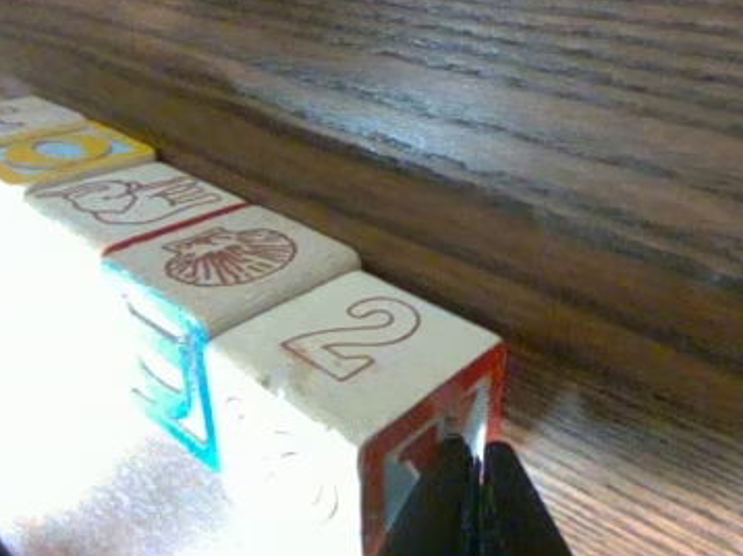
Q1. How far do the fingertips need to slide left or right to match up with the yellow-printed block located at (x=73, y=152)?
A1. 8.4 cm left.

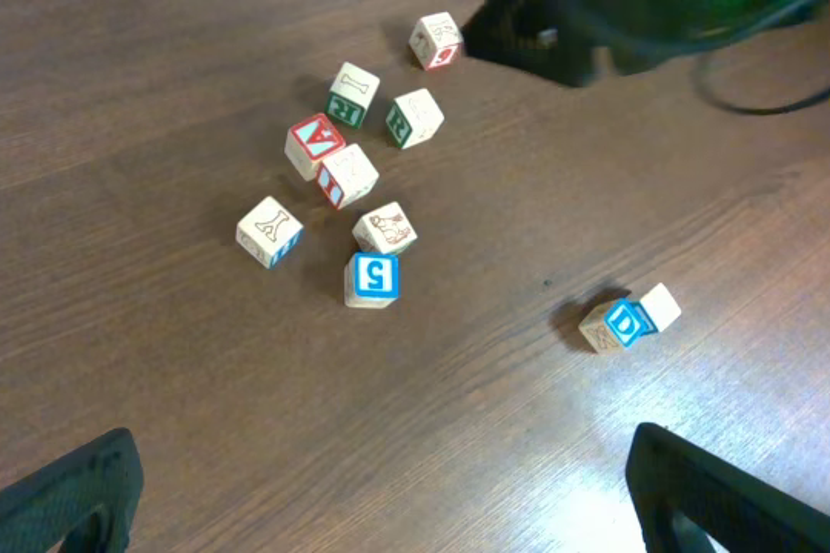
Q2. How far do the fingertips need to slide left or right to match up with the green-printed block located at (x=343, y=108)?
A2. 3.2 cm left.

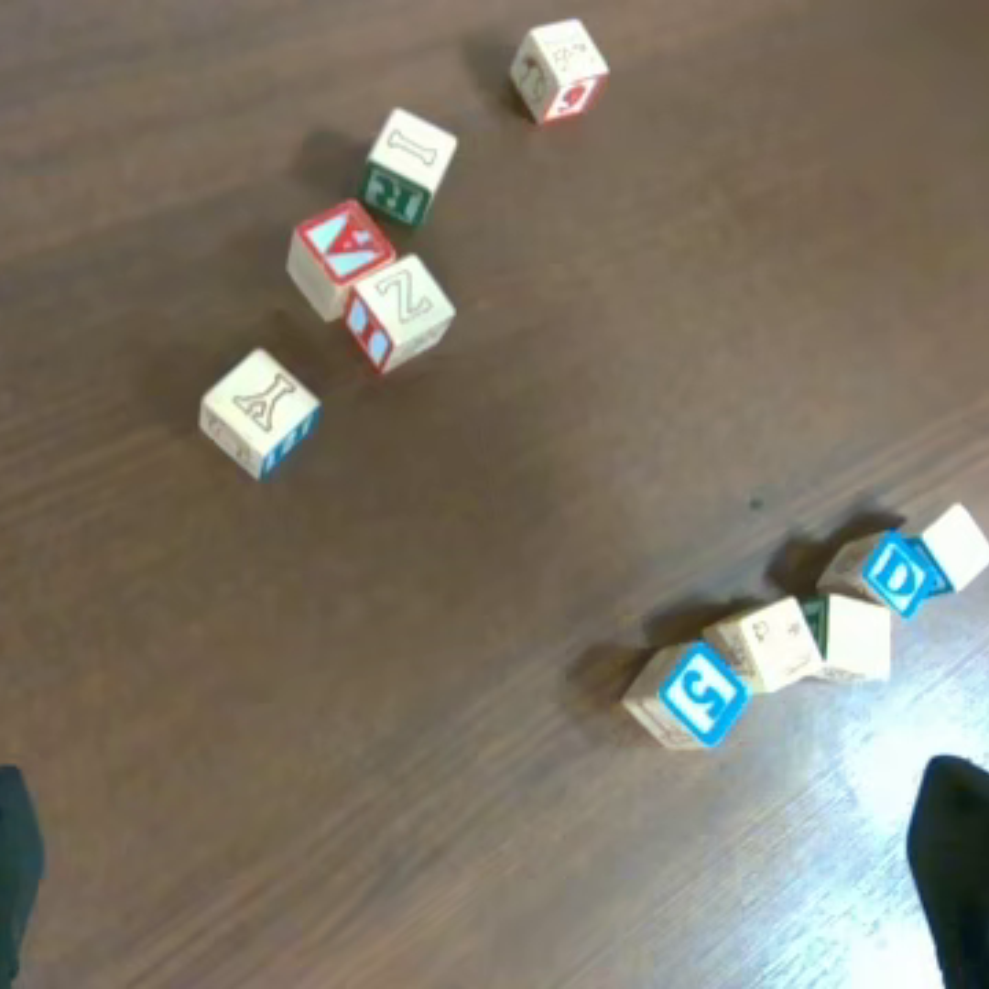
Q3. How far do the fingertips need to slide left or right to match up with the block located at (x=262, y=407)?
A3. 7.7 cm left.

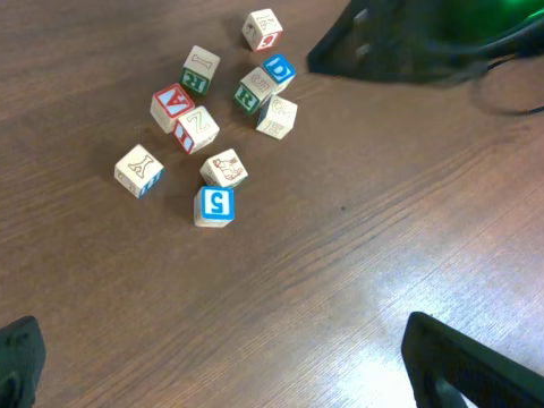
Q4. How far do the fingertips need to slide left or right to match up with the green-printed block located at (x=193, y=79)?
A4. 3.3 cm left.

